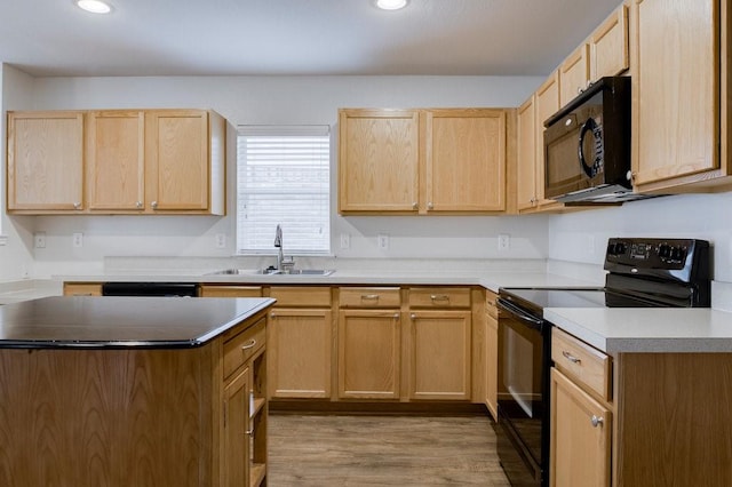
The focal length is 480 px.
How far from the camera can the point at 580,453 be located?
4.88ft

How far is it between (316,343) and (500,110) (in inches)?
80.8

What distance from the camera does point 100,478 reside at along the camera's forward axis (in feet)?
4.44

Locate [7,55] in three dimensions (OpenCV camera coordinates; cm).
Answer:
(-248, -130, 329)

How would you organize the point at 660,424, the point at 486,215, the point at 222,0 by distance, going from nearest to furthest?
the point at 660,424, the point at 222,0, the point at 486,215

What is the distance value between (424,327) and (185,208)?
187 cm

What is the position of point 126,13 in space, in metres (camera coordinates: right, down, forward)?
(-1.34, -1.29, 2.66)

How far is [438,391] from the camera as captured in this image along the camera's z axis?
10.2ft

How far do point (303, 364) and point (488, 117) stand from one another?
2.12 meters

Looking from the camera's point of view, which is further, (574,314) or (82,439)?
(574,314)

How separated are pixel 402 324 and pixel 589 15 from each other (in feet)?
6.95

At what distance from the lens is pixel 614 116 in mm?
1826

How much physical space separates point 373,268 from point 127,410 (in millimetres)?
2464

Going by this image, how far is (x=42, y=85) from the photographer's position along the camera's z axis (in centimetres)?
374

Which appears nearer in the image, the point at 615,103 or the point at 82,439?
the point at 82,439

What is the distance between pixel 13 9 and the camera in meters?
2.63

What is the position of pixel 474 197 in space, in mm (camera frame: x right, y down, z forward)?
(761, -326, 3350)

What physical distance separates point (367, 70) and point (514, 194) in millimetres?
1412

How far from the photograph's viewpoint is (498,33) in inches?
114

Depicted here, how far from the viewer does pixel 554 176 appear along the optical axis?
241cm

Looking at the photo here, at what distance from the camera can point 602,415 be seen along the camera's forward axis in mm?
1343

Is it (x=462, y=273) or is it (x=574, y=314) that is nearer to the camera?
(x=574, y=314)

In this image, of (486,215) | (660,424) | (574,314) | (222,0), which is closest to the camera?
(660,424)
